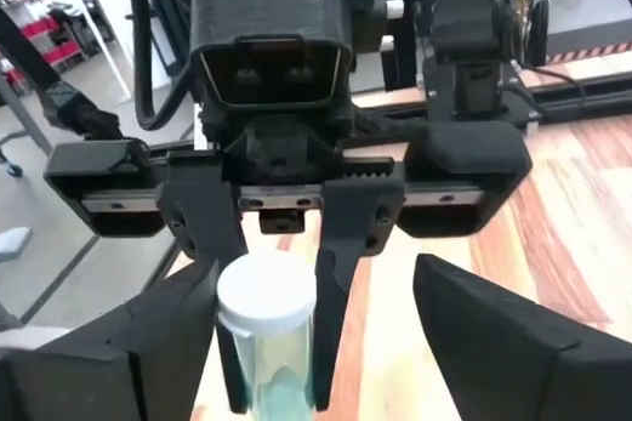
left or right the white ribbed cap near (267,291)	left
